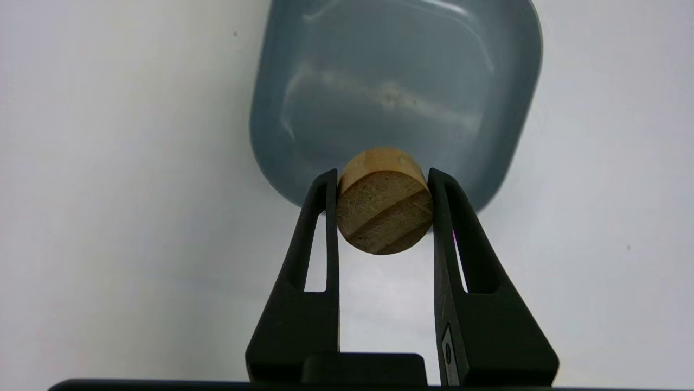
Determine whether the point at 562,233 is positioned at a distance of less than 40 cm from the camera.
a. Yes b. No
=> a
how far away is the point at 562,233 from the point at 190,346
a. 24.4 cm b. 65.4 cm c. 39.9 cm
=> a
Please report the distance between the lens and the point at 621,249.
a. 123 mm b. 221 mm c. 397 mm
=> b
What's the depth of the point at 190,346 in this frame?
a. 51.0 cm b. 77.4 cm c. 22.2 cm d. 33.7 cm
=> c
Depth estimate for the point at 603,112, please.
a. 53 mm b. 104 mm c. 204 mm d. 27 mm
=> c
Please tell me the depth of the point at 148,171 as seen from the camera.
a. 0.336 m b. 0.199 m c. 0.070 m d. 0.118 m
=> b
